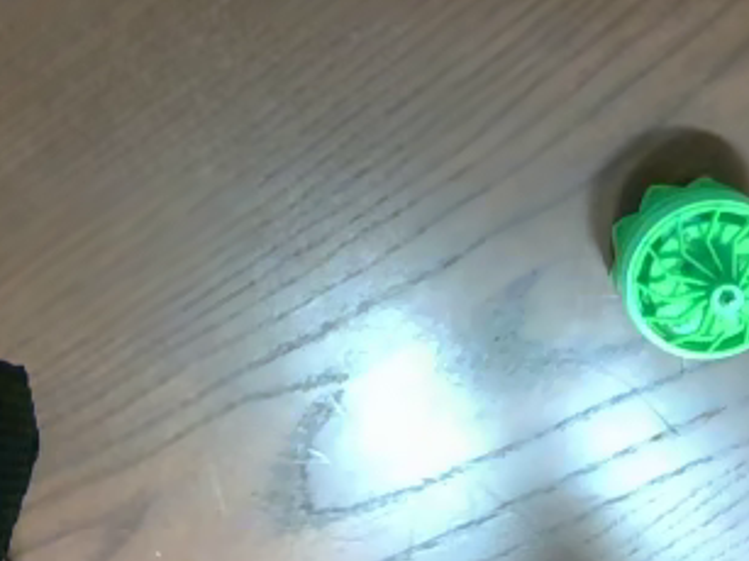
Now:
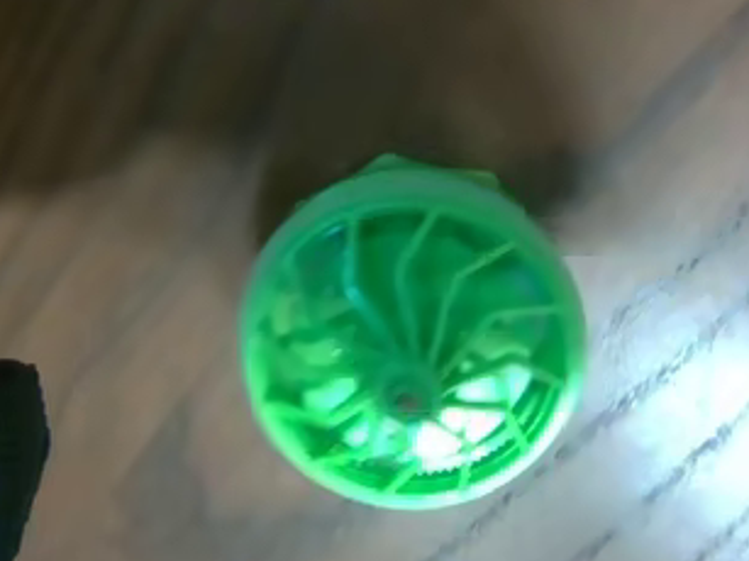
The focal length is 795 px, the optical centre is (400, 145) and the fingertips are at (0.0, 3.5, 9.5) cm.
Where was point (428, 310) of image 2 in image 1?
[727, 258]
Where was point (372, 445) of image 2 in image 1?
[699, 330]
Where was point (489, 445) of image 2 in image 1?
out of view
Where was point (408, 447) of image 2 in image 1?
[711, 321]
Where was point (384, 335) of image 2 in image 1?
[708, 272]
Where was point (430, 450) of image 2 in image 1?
[728, 325]
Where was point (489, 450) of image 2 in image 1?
out of view
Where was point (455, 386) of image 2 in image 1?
[743, 291]
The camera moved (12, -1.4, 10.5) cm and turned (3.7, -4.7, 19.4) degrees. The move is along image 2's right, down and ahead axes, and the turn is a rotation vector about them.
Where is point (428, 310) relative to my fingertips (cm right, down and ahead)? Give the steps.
Match in image 1: (727, 258)
Lens distortion: small
Corrected for the turn = (727, 258) rotated by (-3.7, 4.7, -19.4) degrees = (837, 183)
Parallax in x = 837 − 428 = 409 px
Pixels from centre = 837 − 400 = 437 px
Depth = (focal length × move right − pixels from centre × move ahead) ÷ parallax = (795 × 12 − 437 × 10.5) ÷ 409 = (9540 − 4588.5) ÷ 409 = 4951.5 ÷ 409 = 12.1 cm
Right of the camera = (x − centre x) × depth ÷ focal length = (428 − 400) × 12.1 ÷ 795 = 0.4 cm
Down from the camera = (y − centre y) × depth ÷ focal length = (310 − 145) × 12.1 ÷ 795 = 2.5 cm
Offset = (right, down, depth) − fingertips = (0.4, 2.5, 12.1) − (0.0, 3.5, 9.5) = (0.4, -1.0, 2.6) cm
Would closing now pinch that exact spot? no
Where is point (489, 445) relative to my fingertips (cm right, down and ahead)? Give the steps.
Match in image 1: out of view, so can't triangulate
Estimated depth ≈ 11.6 cm
Right of the camera = (x − centre x) × depth ÷ focal length = (489 − 400) × 11.6 ÷ 795 = 1.3 cm
Down from the camera = (y − centre y) × depth ÷ focal length = (445 − 145) × 11.6 ÷ 795 = 4.4 cm
Offset = (right, down, depth) − fingertips = (1.3, 4.4, 11.6) − (0.0, 3.5, 9.5) = (1.3, 0.9, 2.1) cm
Would closing now pinch that exact spot? no
